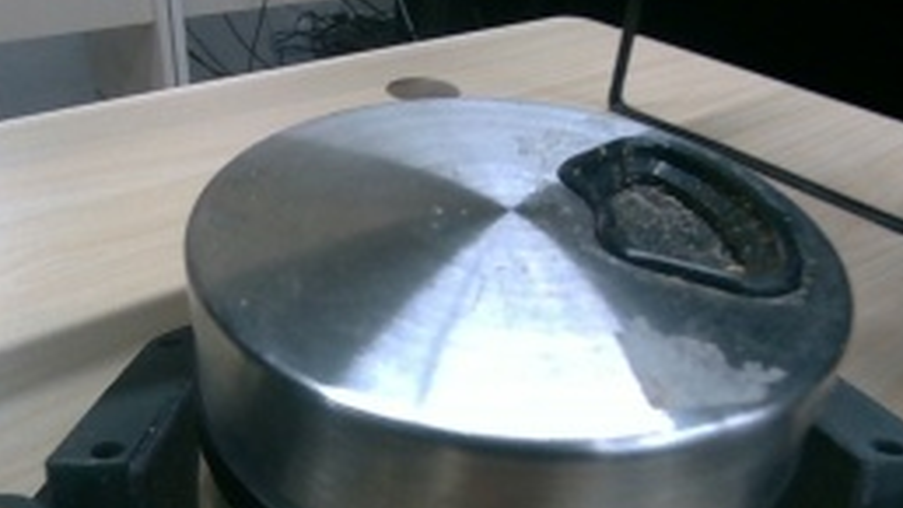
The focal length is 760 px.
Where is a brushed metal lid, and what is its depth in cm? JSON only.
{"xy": [523, 303], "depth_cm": 6.7}
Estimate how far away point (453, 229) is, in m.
0.075
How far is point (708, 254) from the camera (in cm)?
7.5
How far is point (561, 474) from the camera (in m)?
0.057
